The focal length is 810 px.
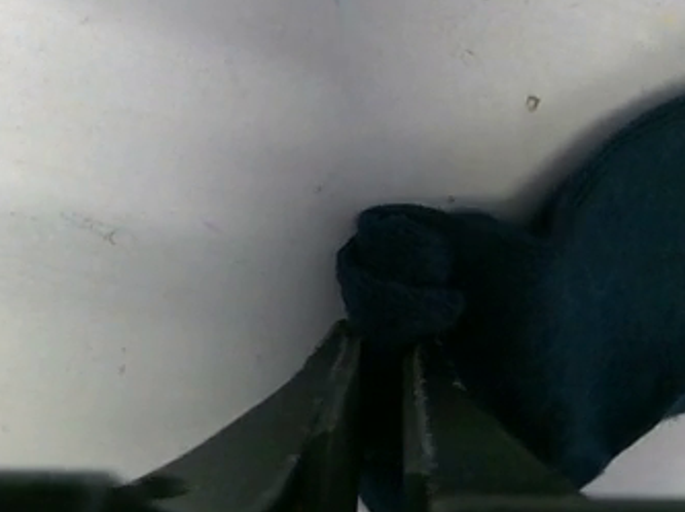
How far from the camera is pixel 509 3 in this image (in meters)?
0.132

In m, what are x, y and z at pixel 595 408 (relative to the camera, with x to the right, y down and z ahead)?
(0.055, 0.033, 0.170)

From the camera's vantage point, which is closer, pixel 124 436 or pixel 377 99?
pixel 377 99

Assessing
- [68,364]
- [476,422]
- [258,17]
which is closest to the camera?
[476,422]

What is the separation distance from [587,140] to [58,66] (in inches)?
3.67

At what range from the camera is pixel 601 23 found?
0.455 feet

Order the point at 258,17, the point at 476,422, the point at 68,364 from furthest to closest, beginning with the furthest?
the point at 68,364 → the point at 258,17 → the point at 476,422

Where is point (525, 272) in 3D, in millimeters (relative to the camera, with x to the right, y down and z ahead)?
(34, 3, 148)

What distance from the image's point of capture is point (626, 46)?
143 mm

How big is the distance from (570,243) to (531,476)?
0.080 metres

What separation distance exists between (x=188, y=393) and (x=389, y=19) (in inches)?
3.10

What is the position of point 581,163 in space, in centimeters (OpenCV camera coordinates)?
(4.6, -1.8, 15.3)

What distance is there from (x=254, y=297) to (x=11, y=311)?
4.0cm

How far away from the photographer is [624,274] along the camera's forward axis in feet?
0.526

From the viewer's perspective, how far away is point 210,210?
13.8 cm

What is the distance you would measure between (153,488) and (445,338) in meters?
0.082

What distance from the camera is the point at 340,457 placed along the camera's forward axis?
0.113 metres

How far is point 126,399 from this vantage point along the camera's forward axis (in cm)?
15.3

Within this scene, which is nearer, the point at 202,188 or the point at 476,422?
the point at 476,422

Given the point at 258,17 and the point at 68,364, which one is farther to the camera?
the point at 68,364

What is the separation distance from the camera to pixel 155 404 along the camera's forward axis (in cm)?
15.5

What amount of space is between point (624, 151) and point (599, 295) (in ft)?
0.098

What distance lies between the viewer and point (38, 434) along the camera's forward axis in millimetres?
151
